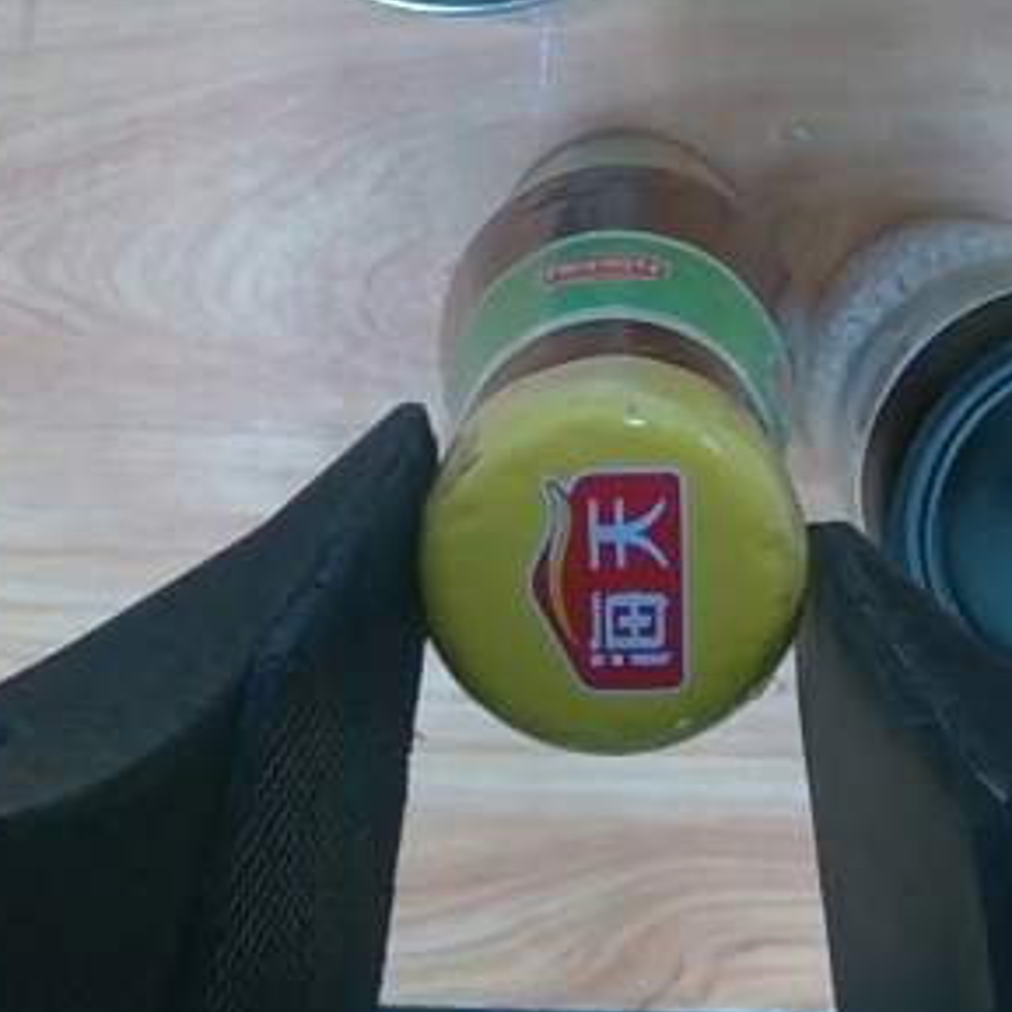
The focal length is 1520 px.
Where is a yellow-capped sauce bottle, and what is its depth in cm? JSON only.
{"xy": [611, 530], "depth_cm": 12.3}
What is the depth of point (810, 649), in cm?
12.8
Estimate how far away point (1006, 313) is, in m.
0.21
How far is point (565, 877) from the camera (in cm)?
33.8
